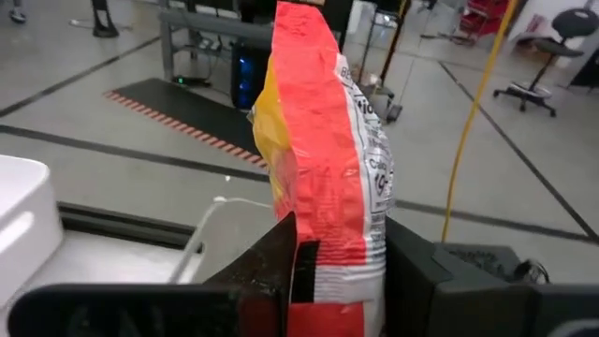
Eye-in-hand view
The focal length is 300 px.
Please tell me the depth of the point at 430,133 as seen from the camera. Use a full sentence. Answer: Seen from the camera, the point at 430,133 lies at a depth of 250 centimeters.
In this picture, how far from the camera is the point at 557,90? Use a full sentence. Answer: The point at 557,90 is at a depth of 411 centimeters.
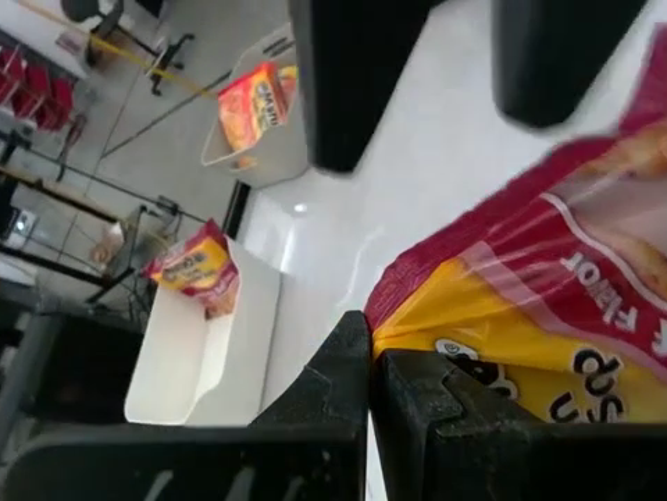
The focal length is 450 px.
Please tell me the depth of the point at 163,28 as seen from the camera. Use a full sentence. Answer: Seen from the camera, the point at 163,28 lies at a depth of 490 centimeters.
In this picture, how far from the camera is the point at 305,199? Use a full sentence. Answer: The point at 305,199 is at a depth of 55 centimeters.
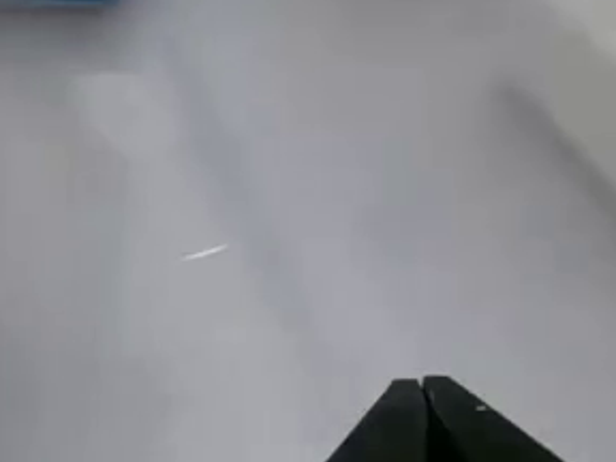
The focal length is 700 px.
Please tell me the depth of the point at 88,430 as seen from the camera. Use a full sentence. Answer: Seen from the camera, the point at 88,430 lies at a depth of 23 centimeters.
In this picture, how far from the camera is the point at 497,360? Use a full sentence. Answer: The point at 497,360 is at a depth of 25 centimeters.
